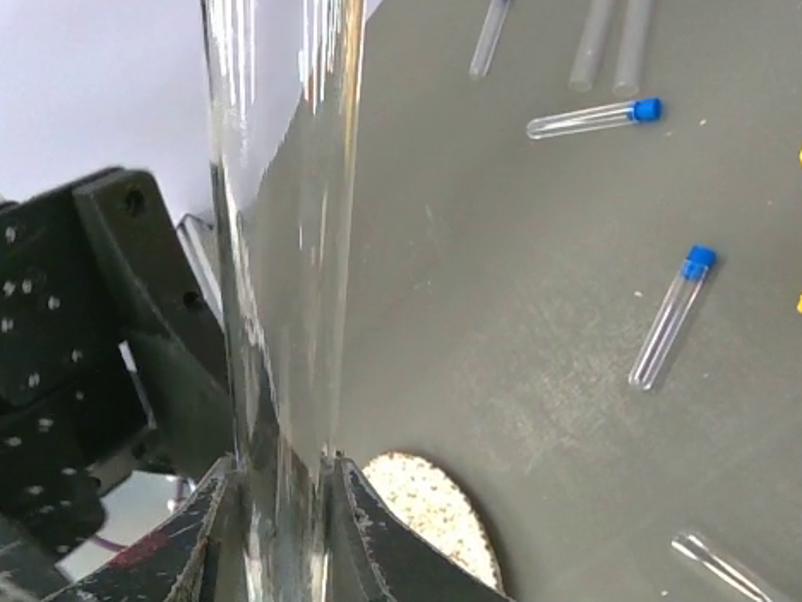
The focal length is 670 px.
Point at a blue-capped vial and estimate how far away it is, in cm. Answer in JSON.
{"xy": [636, 112], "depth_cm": 41.2}
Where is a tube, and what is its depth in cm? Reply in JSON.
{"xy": [281, 21], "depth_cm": 8.2}
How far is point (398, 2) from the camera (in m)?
0.612
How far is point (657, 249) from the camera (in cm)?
39.3
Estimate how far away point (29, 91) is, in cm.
63.7
